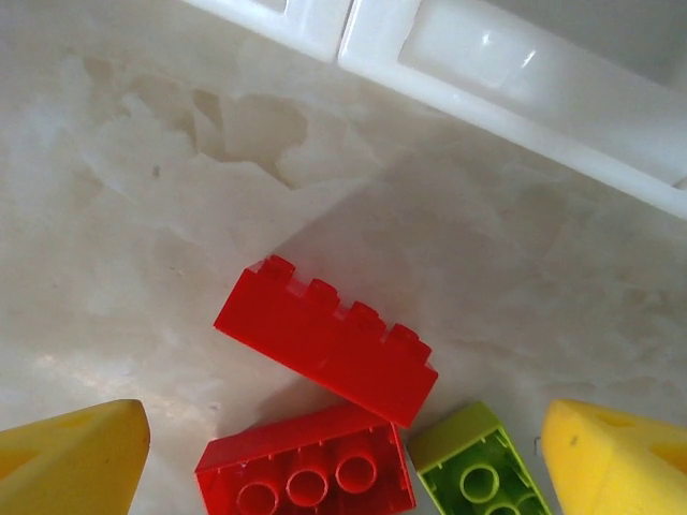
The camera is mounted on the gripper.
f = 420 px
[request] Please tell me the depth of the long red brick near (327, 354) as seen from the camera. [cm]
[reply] 12.0 cm
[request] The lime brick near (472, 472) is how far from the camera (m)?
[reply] 0.140 m
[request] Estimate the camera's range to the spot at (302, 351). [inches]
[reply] 4.7 in
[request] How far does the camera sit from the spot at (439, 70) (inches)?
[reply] 4.4 in
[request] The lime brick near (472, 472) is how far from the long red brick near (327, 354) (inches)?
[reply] 2.7 in
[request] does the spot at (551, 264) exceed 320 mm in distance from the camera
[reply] Nope
